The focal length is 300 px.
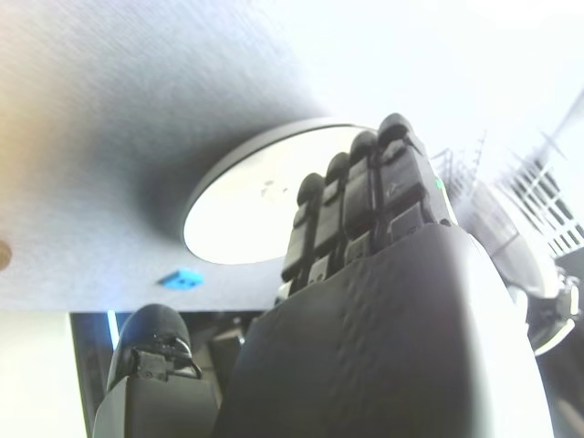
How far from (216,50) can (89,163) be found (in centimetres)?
9.3

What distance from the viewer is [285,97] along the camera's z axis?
0.18 meters

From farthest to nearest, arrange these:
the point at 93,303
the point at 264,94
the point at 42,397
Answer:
the point at 42,397
the point at 93,303
the point at 264,94

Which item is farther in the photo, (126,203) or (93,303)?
(93,303)

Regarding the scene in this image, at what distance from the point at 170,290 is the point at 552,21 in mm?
441

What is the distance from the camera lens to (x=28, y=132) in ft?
0.44

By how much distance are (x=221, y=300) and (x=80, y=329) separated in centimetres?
25.8

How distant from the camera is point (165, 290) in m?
0.35

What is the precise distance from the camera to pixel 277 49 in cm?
15.5

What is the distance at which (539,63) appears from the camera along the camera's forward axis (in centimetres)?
26.7

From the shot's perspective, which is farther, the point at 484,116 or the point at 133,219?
the point at 484,116

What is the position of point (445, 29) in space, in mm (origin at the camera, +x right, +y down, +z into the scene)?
(86, -131, 191)

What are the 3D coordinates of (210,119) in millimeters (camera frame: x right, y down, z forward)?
(-59, -66, 173)

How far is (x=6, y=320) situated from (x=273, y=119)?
52.8cm

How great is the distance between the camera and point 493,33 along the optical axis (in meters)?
0.21

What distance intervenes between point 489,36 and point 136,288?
1.254 ft

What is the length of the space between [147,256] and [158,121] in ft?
0.49

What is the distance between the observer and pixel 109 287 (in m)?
0.29

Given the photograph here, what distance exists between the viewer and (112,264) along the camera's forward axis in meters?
0.26

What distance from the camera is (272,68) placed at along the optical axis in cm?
16.3

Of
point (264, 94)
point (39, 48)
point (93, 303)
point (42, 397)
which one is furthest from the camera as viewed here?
point (42, 397)

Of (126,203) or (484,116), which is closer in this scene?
(126,203)

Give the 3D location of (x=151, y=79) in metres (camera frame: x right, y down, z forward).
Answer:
(-0.076, -0.072, 0.141)
